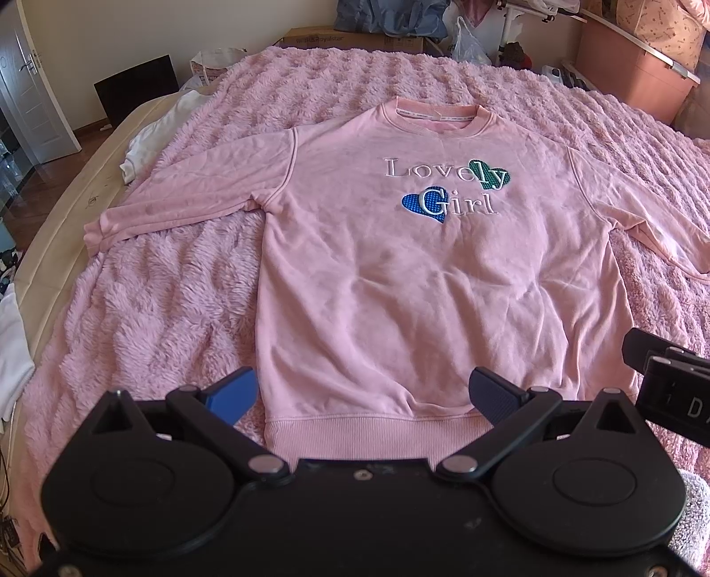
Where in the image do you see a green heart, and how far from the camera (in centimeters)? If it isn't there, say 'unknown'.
(484, 171), 51 centimeters
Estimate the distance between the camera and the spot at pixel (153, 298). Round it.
39 centimeters
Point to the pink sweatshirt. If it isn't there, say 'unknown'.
(389, 274)
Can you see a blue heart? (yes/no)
yes
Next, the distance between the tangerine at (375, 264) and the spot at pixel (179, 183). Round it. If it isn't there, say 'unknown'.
unknown
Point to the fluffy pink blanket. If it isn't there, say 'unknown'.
(145, 310)
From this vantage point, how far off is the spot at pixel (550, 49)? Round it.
126 centimeters
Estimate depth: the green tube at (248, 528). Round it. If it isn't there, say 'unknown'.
unknown
